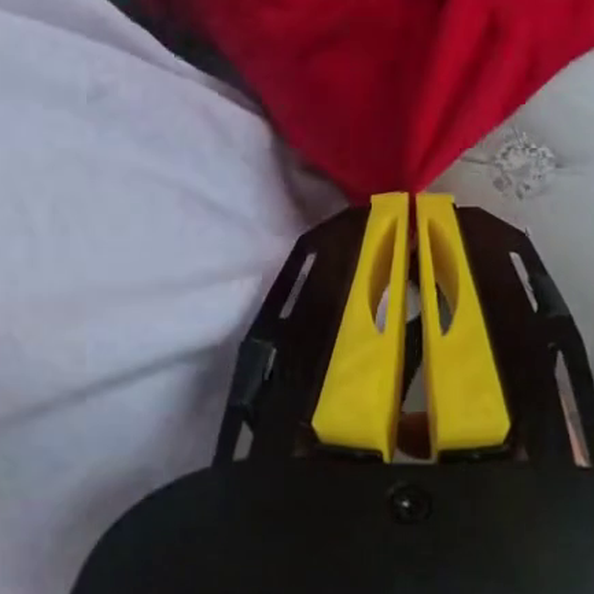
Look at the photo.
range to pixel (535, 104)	15.0 centimetres
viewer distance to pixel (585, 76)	13.5 centimetres
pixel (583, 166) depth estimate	14.6 centimetres
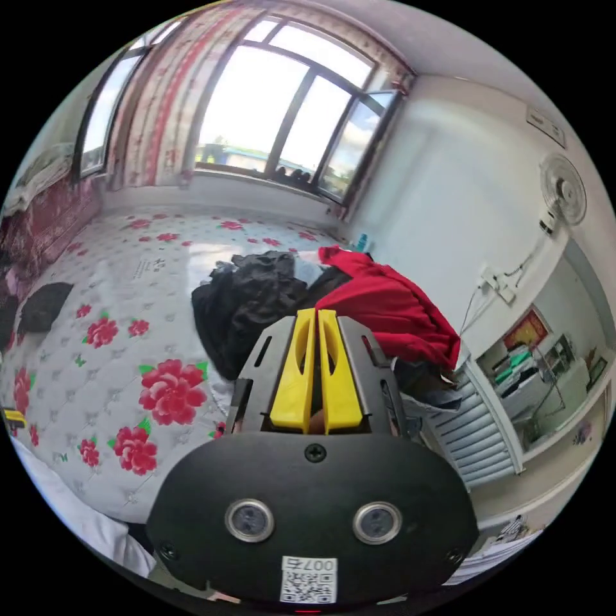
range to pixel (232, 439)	4.6 centimetres
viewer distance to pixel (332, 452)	4.4 centimetres
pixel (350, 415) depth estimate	5.9 centimetres
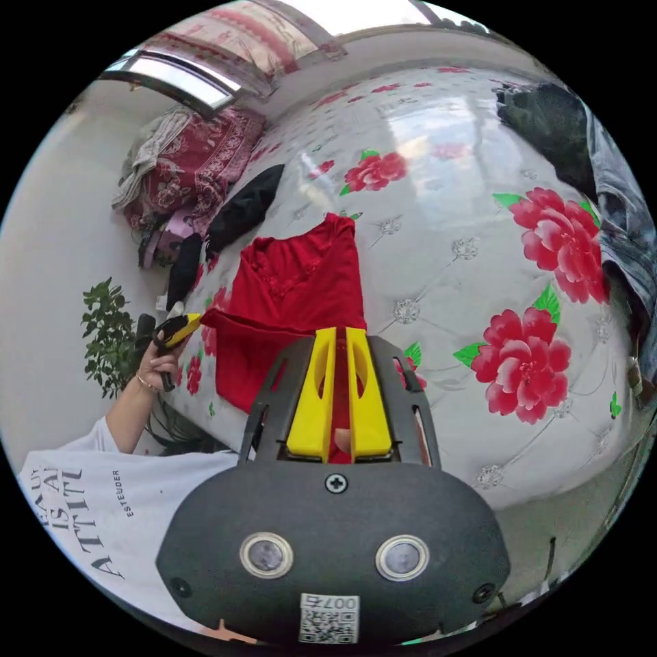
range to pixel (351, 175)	33.9 centimetres
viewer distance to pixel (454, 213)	21.4 centimetres
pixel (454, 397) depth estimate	18.2 centimetres
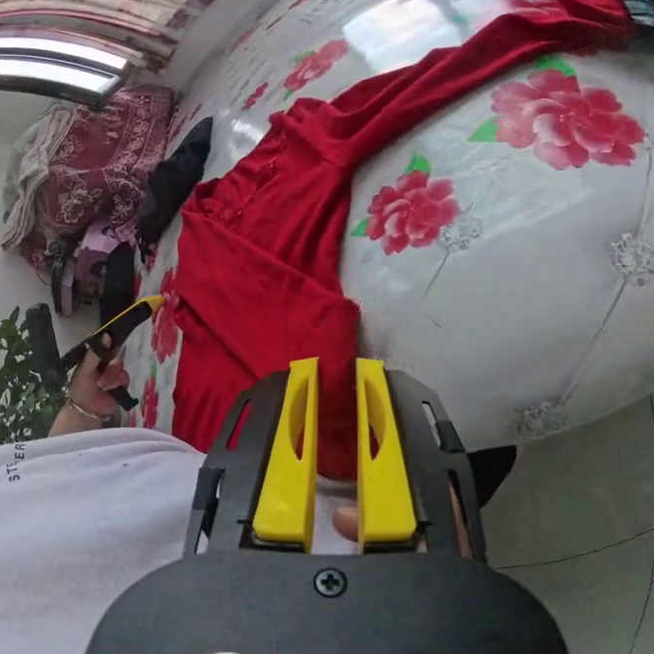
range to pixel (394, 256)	21.0 centimetres
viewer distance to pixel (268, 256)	28.9 centimetres
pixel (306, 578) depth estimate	3.8 centimetres
